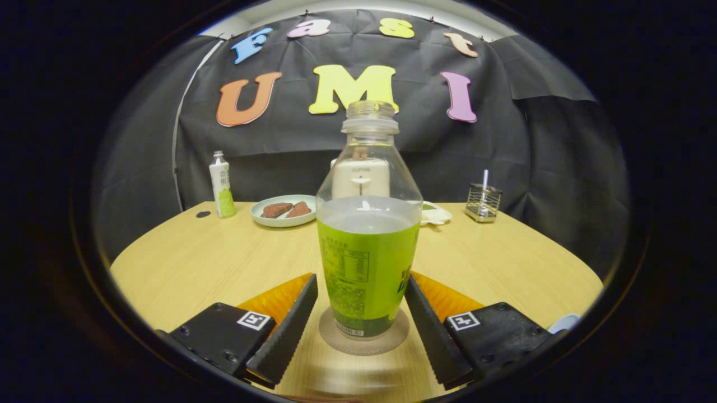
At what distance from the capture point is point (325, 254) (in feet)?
0.336

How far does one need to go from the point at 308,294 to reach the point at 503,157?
89.3cm

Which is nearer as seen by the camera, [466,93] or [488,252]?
[488,252]

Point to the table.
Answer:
(213, 263)

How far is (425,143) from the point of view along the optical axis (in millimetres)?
594

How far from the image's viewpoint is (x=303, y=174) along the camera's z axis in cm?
59.6

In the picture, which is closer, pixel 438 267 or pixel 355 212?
pixel 355 212

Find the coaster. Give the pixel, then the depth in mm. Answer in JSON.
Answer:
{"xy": [363, 339], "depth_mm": 118}

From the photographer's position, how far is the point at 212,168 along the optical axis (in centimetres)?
33.9

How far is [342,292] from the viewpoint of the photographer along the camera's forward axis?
103 millimetres

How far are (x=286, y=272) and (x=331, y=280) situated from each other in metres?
0.159

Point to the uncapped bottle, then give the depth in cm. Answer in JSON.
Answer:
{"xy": [368, 235], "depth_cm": 8.8}

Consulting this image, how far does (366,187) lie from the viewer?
0.091m

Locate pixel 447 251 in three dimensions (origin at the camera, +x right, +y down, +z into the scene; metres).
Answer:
(0.145, 0.092, 0.278)

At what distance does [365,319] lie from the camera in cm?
10.7

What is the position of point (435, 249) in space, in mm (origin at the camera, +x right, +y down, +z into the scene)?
(126, 89, 289)

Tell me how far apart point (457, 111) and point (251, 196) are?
2.977 feet

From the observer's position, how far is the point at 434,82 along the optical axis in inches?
20.52

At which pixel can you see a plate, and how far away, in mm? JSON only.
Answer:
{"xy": [284, 210], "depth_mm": 447}

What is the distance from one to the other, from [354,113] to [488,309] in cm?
15.2

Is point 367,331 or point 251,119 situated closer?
point 367,331
